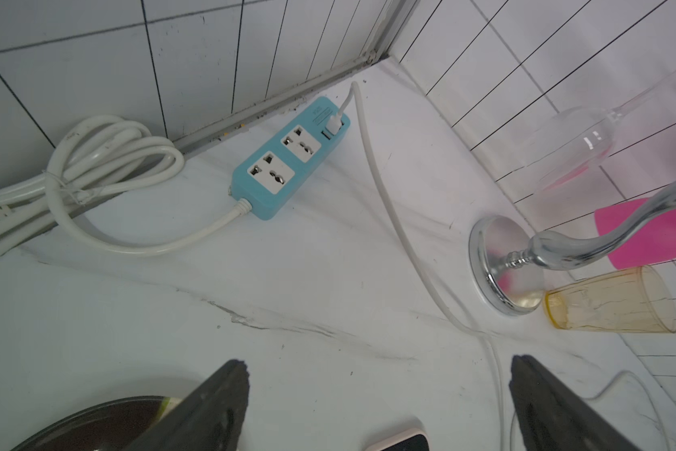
Looking down the gripper's axis, the fingertips are behind the blue power strip at 268,177 by 19 cm.
With the gripper as reference, the blue power strip at 268,177 sits to the left.
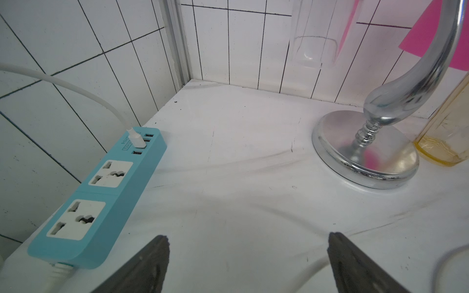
Looking down the gripper's axis, the fingertips are behind the blue power strip at 75,240 by 3 cm.
With the gripper as reference, the blue power strip at 75,240 sits to the left.
